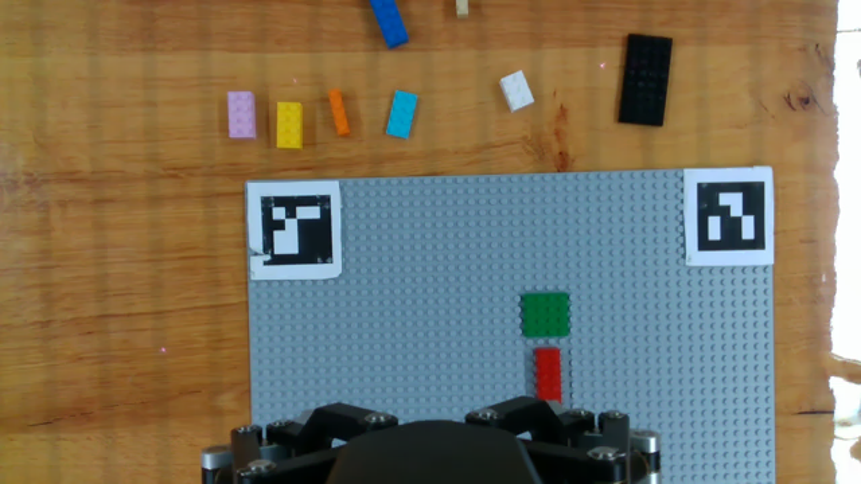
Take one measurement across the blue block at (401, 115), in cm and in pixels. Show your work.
Real span ≈ 3.2 cm
Edge pixels: (397, 135), (407, 92)
Apparent span = sqrt((407 - 397)^2 + (135 - 92)^2) = 44 px
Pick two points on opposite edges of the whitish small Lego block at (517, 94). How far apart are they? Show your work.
Real span ≈ 2.4 cm
Edge pixels: (510, 76), (523, 107)
Apparent span = sqrt((523 - 510)^2 + (107 - 76)^2) = 34 px
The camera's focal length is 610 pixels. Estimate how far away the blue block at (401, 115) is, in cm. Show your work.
Depth = focal length * real span / apparent span = 610 * 3.2 / 44 = 44.4 cm
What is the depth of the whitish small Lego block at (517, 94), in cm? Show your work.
Depth = focal length * real span / apparent span = 610 * 2.4 / 34 = 43.1 cm
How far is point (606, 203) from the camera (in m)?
0.446
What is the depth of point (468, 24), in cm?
44.3
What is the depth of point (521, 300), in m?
0.445
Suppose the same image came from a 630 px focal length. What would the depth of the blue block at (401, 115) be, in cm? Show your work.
Depth = focal length * real span / apparent span = 630 * 3.2 / 44 = 45.8 cm
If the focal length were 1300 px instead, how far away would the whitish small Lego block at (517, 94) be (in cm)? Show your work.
Depth = focal length * real span / apparent span = 1300 * 2.4 / 34 = 91.8 cm
